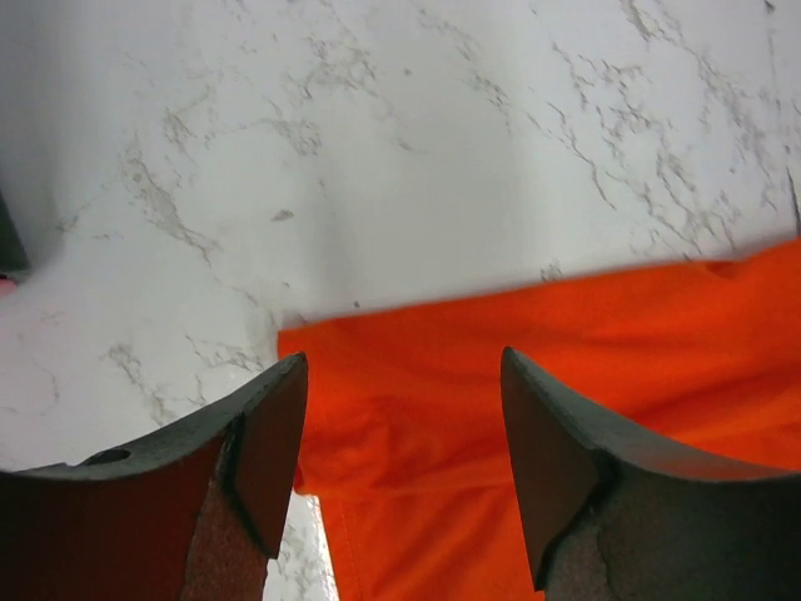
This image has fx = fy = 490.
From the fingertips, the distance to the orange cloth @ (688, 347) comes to 20.8 centimeters.
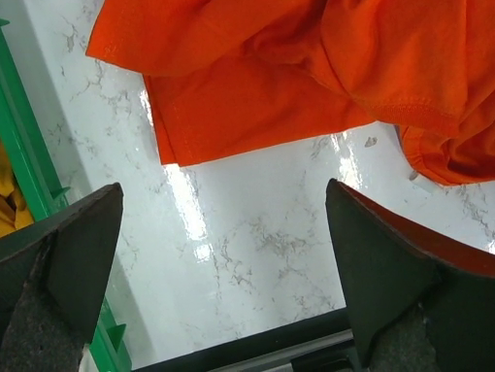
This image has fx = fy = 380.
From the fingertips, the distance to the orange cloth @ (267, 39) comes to 14.8 centimeters.
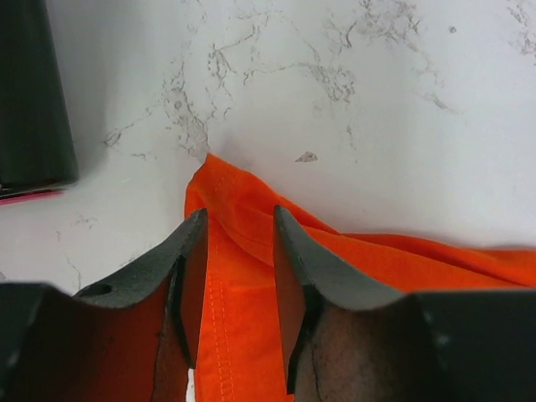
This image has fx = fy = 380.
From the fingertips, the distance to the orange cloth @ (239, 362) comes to 10.6 centimeters.
